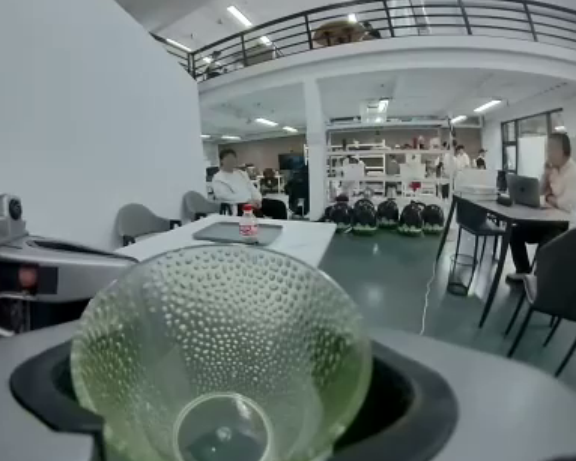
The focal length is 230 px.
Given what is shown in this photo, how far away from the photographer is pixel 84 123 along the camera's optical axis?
39.15 inches

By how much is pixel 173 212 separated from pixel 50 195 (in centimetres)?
115.0

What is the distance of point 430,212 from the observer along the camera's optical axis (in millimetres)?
3064

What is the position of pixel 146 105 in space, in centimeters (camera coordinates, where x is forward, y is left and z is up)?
(147.9, 114.1, 106.6)

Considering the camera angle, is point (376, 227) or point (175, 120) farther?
point (376, 227)

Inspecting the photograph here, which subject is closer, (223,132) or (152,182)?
(152,182)

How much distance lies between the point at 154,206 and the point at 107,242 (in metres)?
0.537

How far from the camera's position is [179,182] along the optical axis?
200.0 centimetres

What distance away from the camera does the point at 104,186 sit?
4.030ft

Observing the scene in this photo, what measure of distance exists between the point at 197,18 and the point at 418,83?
19.263 ft

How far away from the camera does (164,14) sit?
11.005 ft

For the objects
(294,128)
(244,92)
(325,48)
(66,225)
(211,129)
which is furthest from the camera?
(294,128)

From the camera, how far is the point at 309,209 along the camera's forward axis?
13.802 ft

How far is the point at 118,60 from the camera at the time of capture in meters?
1.123

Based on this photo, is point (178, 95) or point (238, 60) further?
point (238, 60)

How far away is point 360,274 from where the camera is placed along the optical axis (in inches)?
86.87

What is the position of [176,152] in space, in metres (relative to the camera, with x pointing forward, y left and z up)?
(1.911, 1.046, 0.761)

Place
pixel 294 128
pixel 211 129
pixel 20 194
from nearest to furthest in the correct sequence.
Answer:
pixel 20 194 < pixel 211 129 < pixel 294 128

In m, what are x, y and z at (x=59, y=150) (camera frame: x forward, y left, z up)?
(0.861, 1.348, 0.476)

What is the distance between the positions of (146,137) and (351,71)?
10.168 feet

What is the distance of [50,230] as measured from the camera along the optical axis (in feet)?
2.845

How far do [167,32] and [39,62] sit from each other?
651.7 cm

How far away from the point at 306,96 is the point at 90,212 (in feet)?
11.320
